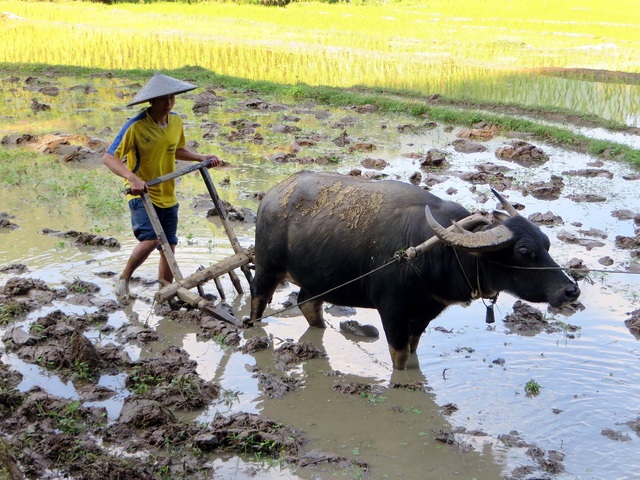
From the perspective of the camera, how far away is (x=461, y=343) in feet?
26.6

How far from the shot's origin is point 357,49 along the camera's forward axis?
3331 centimetres

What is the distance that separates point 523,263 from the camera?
611 cm

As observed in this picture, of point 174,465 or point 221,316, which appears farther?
point 221,316

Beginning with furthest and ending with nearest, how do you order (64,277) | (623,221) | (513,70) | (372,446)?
1. (513,70)
2. (623,221)
3. (64,277)
4. (372,446)

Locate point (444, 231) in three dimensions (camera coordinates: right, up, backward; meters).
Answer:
(0.62, 0.04, -5.97)

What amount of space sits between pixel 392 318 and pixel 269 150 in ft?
33.5

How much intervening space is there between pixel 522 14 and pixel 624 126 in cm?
3017

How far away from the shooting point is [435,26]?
1630 inches

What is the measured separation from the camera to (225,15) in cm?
4850

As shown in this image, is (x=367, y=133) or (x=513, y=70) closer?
(x=367, y=133)

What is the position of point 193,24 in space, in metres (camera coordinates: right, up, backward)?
(-4.62, 7.86, -43.47)

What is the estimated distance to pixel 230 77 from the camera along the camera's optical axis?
87.8 ft

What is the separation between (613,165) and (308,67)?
1458cm

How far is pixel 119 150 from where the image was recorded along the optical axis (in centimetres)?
779

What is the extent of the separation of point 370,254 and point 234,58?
82.8ft

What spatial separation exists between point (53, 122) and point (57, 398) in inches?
542

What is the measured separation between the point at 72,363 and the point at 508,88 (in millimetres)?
18162

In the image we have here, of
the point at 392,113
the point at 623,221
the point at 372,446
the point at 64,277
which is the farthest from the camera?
the point at 392,113

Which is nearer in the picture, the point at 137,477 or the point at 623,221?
the point at 137,477

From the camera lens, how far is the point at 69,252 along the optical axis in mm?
10359

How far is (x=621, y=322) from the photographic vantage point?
27.9 feet

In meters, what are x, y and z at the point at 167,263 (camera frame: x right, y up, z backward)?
(-1.04, -0.16, -8.13)
